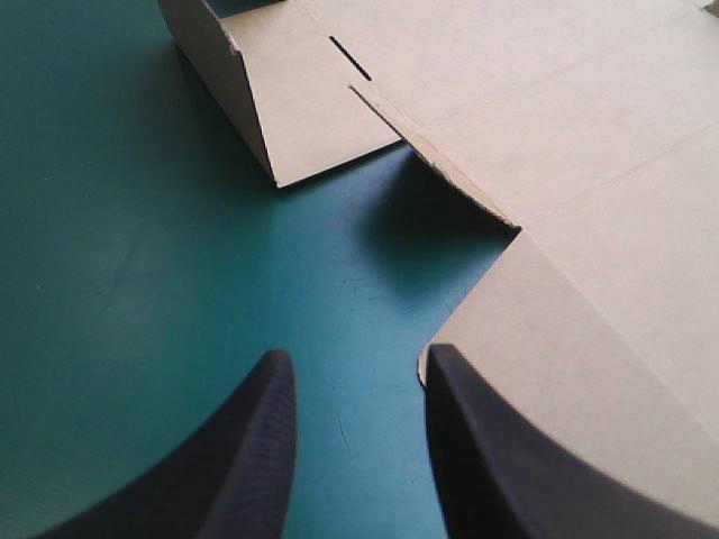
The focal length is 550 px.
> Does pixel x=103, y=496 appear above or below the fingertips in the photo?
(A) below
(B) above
(A)
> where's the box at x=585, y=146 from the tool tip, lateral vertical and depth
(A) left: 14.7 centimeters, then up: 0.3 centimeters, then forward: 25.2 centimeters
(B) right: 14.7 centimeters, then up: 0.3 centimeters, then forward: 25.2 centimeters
(B)
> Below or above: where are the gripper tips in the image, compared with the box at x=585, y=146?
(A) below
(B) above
(A)
